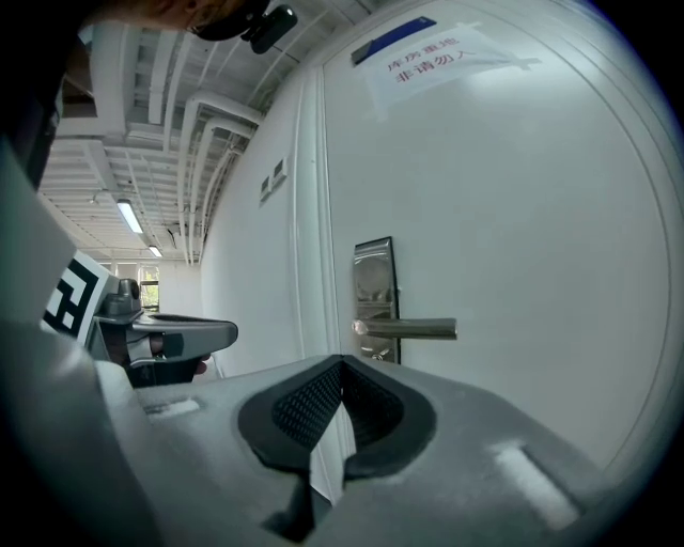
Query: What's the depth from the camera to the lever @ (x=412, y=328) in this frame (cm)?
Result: 16 cm
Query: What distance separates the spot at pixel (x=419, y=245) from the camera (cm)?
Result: 21 cm
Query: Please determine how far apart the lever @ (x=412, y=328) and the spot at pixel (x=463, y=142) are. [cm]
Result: 26 cm
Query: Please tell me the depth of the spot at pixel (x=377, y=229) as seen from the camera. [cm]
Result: 25 cm
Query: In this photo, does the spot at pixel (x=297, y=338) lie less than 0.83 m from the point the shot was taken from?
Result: Yes
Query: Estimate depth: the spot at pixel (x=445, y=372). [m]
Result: 0.18 m
